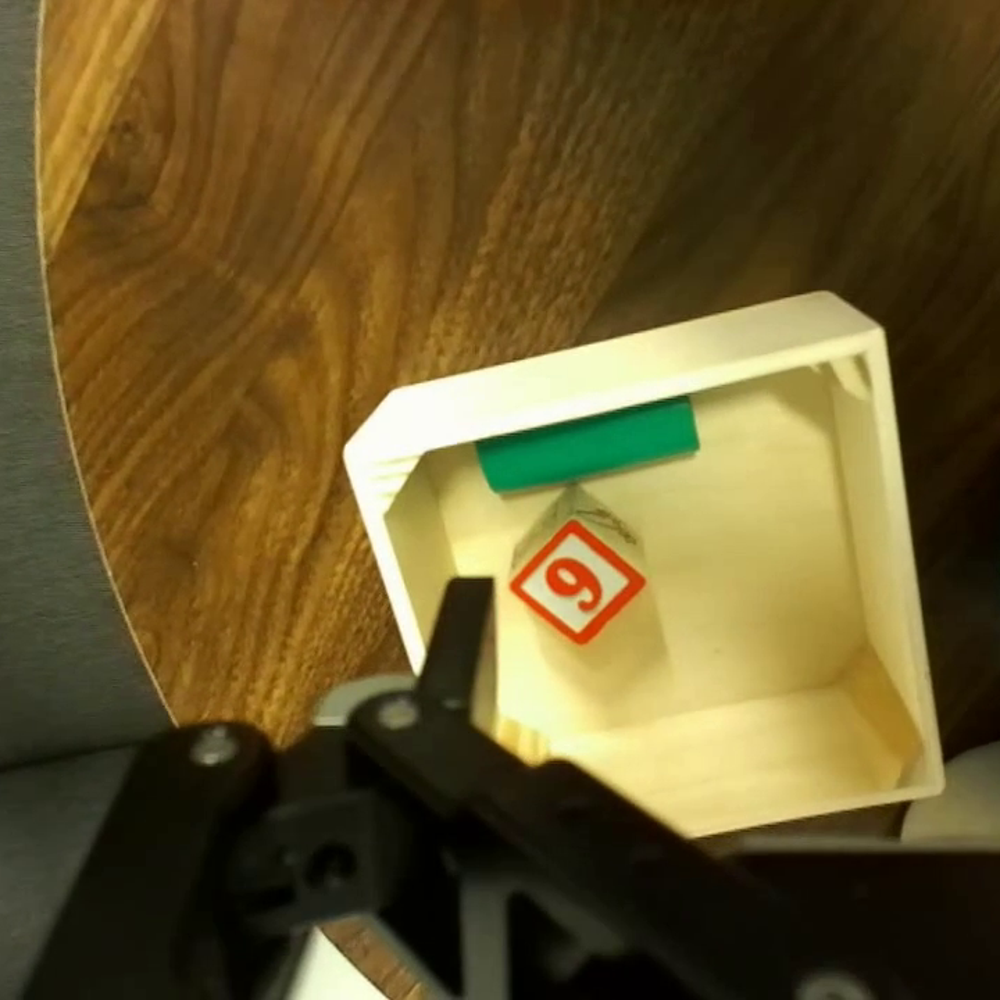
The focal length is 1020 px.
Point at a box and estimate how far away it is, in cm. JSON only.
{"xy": [763, 727], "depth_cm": 33.3}
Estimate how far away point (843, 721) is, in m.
0.318
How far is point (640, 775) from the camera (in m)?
0.326
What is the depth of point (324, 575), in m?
0.327
